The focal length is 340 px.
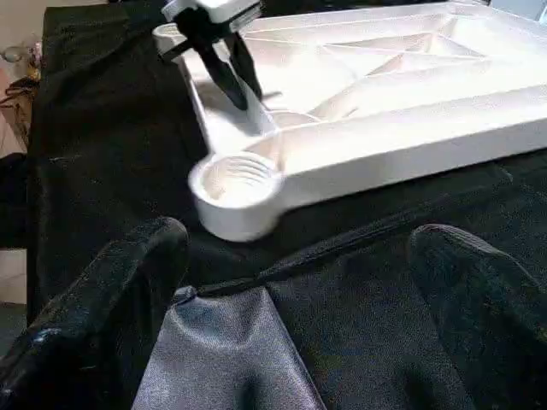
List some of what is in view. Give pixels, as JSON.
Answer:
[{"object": "empty socket", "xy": [235, 183]}]

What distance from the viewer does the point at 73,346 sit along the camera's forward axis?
5.4 cm
